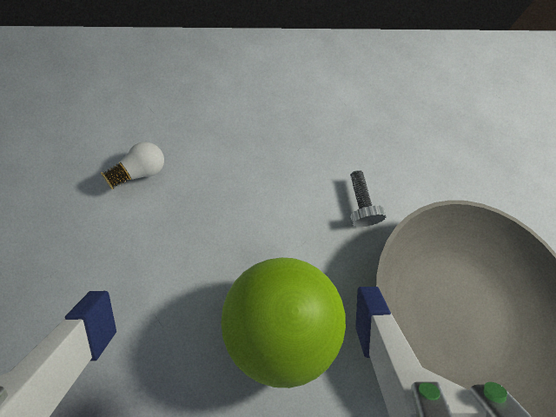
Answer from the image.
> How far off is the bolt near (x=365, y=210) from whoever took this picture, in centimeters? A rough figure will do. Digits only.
24
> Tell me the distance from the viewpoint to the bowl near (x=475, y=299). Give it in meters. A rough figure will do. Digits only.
0.24
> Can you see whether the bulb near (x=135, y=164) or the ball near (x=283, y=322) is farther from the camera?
bulb
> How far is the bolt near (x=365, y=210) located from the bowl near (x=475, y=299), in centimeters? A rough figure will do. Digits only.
10
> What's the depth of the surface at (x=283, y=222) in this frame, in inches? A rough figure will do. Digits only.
10
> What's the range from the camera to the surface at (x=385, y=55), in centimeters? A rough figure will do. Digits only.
34
